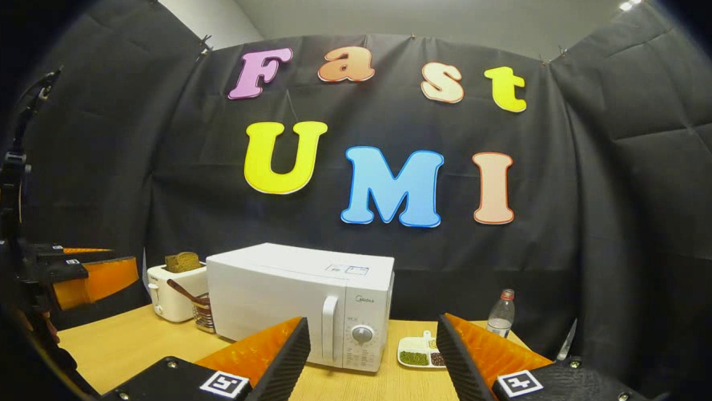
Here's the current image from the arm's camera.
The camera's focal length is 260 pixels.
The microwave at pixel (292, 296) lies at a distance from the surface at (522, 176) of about 873 millimetres.
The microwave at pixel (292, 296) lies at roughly 444 millimetres from the camera.
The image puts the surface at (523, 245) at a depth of 763 millimetres.
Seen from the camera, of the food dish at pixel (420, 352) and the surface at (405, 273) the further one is the surface at (405, 273).
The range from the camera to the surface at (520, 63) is 873 millimetres.
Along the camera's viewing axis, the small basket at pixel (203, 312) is 510 millimetres out.
